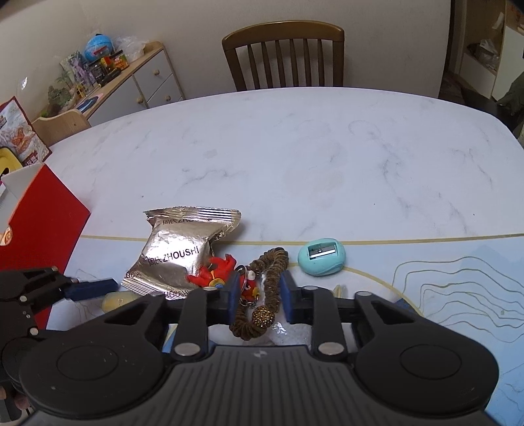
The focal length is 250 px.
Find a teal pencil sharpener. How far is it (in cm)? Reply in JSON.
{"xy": [323, 257], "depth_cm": 18.1}
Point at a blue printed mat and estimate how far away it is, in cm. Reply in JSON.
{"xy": [458, 279], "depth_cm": 16.0}
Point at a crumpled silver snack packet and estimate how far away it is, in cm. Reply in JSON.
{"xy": [177, 252], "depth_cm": 18.8}
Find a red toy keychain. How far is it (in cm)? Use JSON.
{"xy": [213, 269], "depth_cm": 18.1}
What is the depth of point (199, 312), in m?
0.076
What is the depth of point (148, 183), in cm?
29.8
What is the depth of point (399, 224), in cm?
20.3
